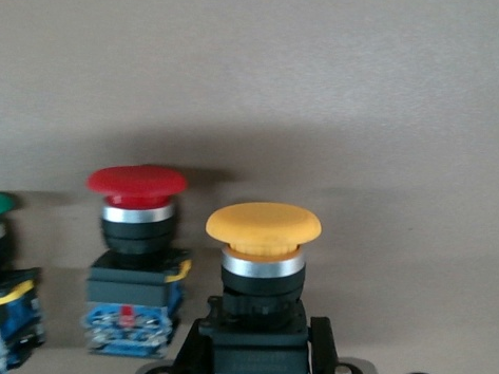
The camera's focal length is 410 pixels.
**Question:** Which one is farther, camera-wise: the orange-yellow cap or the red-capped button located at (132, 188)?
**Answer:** The red-capped button.

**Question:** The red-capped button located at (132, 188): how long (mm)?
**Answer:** Roughly 37 millimetres.

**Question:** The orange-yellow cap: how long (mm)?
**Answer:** Roughly 39 millimetres.

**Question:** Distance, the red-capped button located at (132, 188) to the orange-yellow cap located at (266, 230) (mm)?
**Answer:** Roughly 61 millimetres.

